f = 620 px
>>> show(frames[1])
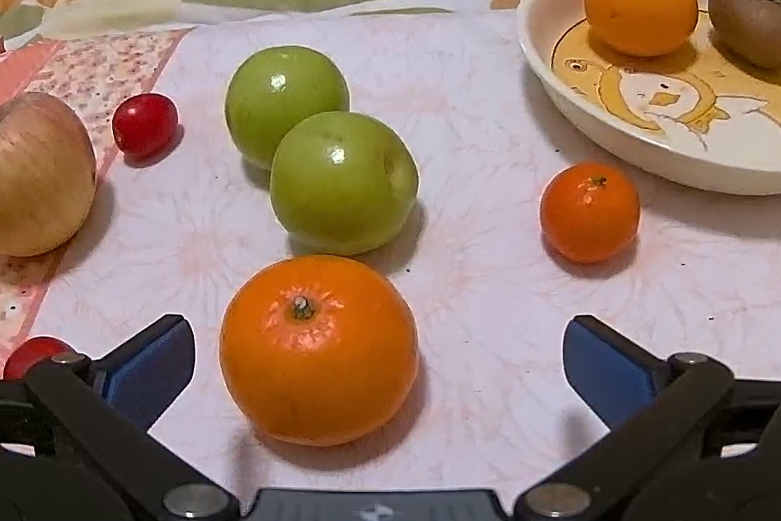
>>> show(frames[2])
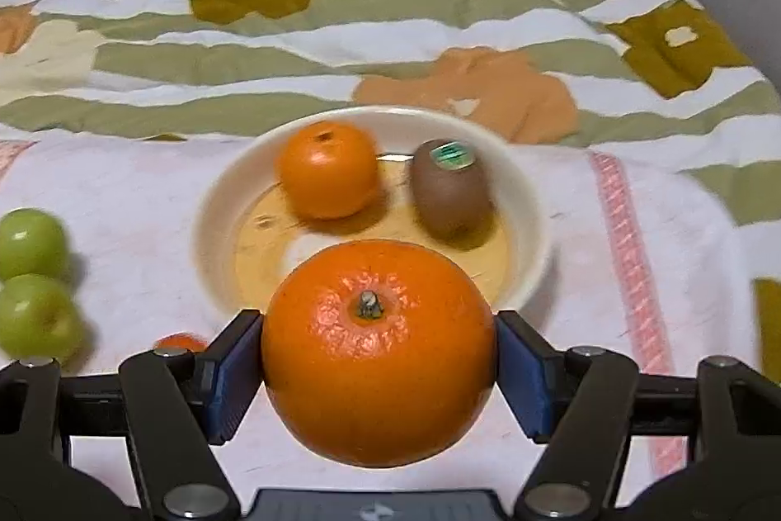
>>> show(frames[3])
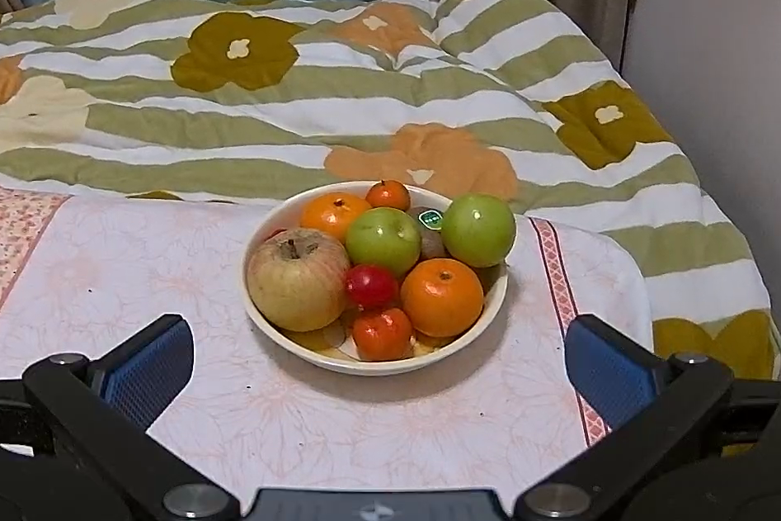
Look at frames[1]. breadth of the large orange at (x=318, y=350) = 2.2 in
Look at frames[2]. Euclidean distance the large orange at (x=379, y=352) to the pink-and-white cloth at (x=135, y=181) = 13.8 in
